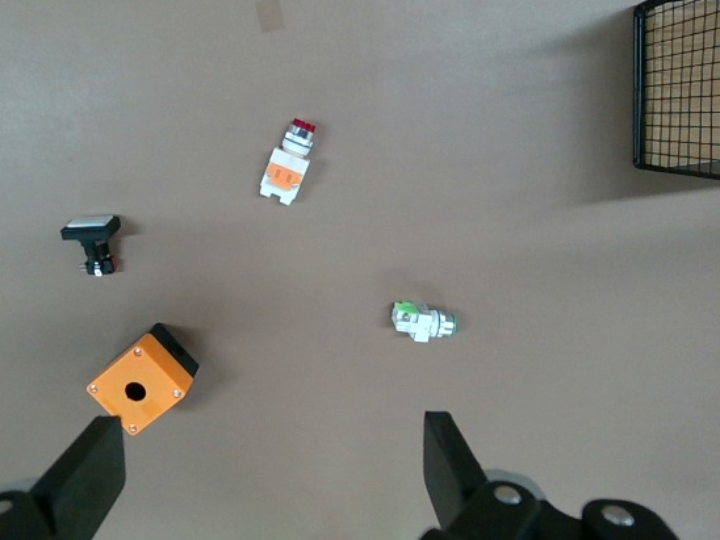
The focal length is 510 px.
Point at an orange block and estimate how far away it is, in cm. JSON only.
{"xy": [149, 379], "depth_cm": 50.8}
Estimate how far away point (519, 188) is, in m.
0.52
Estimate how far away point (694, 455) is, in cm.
57.7
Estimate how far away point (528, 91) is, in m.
0.50
